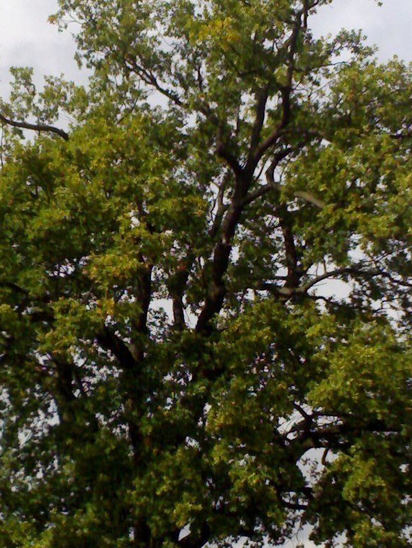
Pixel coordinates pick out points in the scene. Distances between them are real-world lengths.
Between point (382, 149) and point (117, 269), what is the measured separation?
623 centimetres

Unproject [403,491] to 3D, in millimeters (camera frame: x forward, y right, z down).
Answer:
(21404, 4054, 4484)

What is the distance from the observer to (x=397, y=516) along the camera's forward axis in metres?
20.7

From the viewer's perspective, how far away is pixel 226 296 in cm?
2475

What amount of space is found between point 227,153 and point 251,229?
2.34 m

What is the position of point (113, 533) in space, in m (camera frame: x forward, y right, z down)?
(20.51, -1.85, 5.21)

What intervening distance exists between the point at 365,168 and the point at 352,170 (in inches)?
12.0

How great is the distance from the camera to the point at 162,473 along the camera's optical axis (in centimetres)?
2012

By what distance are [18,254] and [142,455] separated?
4847 millimetres

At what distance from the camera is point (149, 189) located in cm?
2203

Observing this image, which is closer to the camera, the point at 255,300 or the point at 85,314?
the point at 85,314

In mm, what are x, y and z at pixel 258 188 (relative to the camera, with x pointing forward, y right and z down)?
(24806, 1222, -1984)

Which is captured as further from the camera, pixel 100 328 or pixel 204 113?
pixel 204 113

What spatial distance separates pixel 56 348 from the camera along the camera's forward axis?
64.5ft

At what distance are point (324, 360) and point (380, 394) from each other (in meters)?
1.30

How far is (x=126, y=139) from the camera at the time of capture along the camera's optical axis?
871 inches

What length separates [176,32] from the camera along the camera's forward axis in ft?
83.2

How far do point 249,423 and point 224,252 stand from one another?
546cm

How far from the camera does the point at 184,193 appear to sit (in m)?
23.2

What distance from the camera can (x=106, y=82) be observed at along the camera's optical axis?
2614cm
